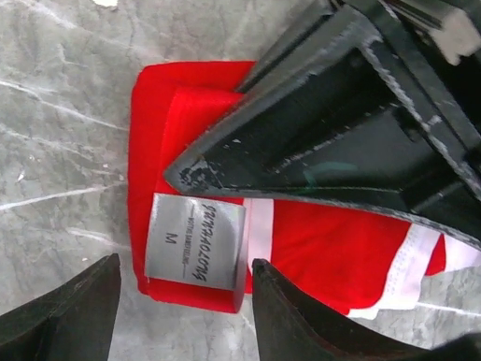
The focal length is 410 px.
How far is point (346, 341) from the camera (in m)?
0.07
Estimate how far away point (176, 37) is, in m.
0.15
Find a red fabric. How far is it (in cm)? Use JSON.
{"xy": [335, 246], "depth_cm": 18.0}
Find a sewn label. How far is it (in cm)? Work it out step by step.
Location: (195, 232)
Opposite edges: (149, 235), (240, 247)
Size in pixels = sqrt((240 - 149)^2 + (247 - 235)^2) = 92 px
Real size ≈ 3.4 cm
Depth = focal length * real size / size in pixels = 410 * 3.4 / 92 = 15.2 cm
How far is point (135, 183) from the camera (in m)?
0.16
